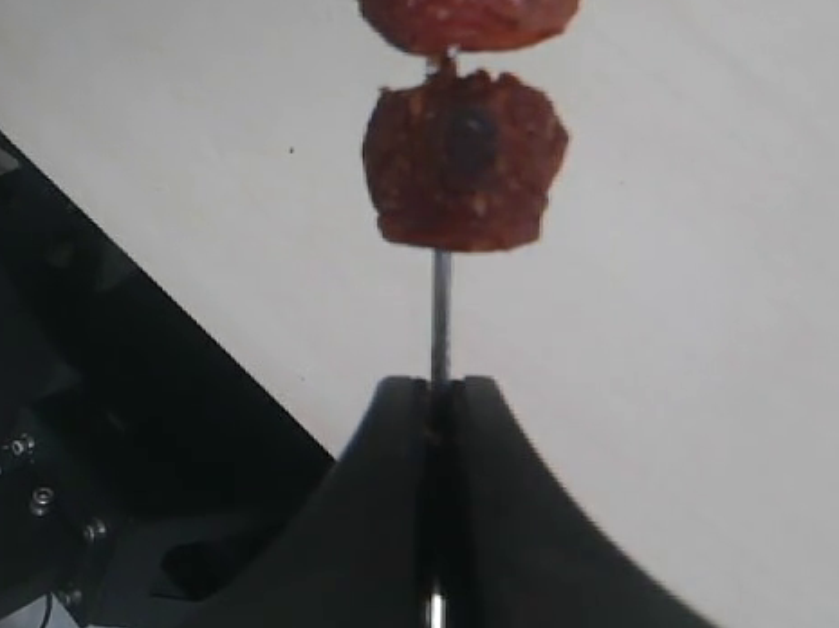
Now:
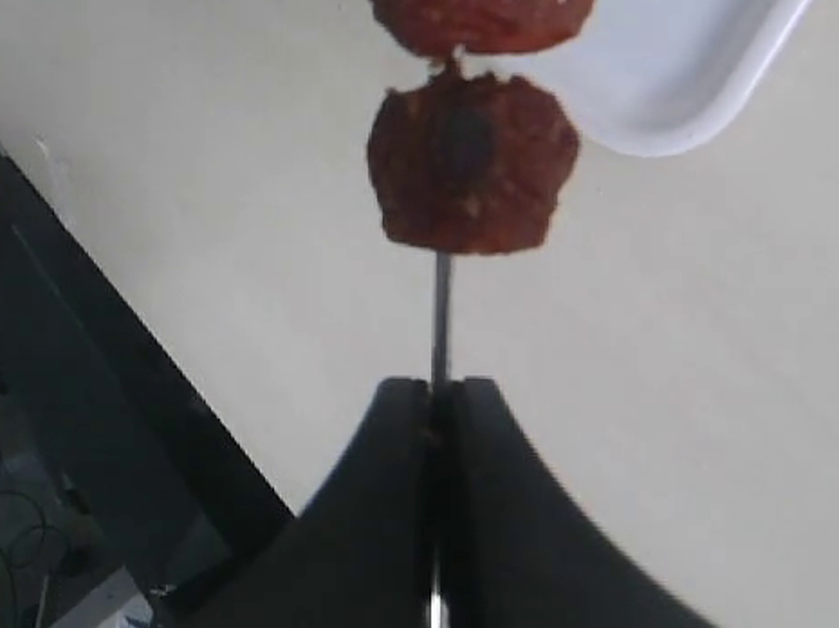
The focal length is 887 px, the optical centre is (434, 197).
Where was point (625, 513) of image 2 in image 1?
[550, 229]
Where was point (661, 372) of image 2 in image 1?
[594, 71]
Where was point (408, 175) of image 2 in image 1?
moved
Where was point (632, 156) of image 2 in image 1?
out of view
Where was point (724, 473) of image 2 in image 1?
[656, 165]
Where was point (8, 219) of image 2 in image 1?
out of view
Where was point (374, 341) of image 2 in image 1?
[275, 99]
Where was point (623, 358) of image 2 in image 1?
[554, 64]
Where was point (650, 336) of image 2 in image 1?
[584, 34]
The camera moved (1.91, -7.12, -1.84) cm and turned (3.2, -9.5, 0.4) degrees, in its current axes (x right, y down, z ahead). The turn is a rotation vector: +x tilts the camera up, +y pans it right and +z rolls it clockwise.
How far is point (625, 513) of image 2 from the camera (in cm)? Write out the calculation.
Match in image 1: (550, 229)
Lens distortion: small
With the camera's turn undone = (550, 229) rotated by (-3.2, 9.5, -0.4) degrees = (706, 280)
Shift in y = 280 - 513 = -233 px
Pixels from centre = 280 - 197 = 83 px
Depth = (focal length * move down - pixels from centre * move ahead) / shift = (887 * (-7.12) - 83 * (-1.84)) / (-233) = (-6315.44 - (-152.72)) / (-233) = -6162.72 / (-233) = 26.4 cm
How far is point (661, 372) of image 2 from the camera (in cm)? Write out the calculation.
Match in image 1: (594, 71)
Lens distortion: small
With the camera's turn undone = (594, 71) rotated by (-3.2, 9.5, -0.4) degrees = (750, 115)
Shift in y = 115 - 372 = -257 px
Pixels from centre = 115 - 197 = -82 px
Depth = (focal length * move down - pixels from centre * move ahead) / shift = (887 * (-7.12) - (-82) * (-1.84)) / (-257) = (-6315.44 - 150.88) / (-257) = -6466.32 / (-257) = 25.2 cm
